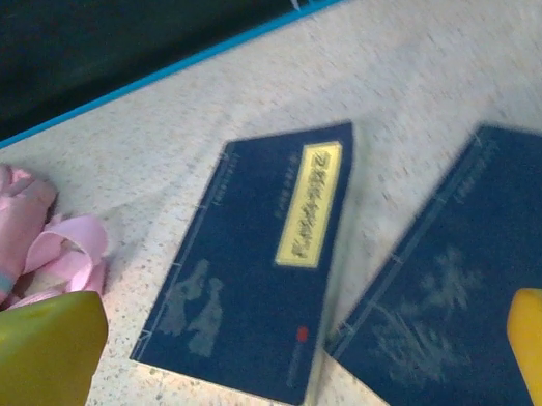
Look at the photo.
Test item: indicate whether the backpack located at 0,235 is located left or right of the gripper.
left
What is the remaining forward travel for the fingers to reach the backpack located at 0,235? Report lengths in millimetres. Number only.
189
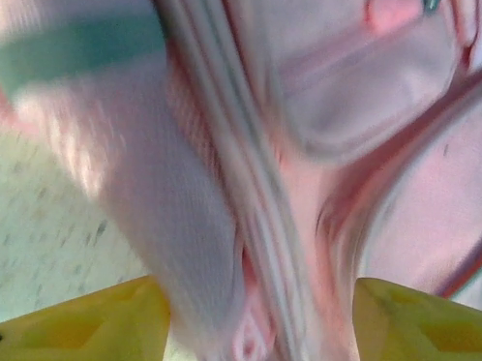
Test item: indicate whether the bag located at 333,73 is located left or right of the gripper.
right
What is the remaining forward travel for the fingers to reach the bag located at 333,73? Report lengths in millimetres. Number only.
68
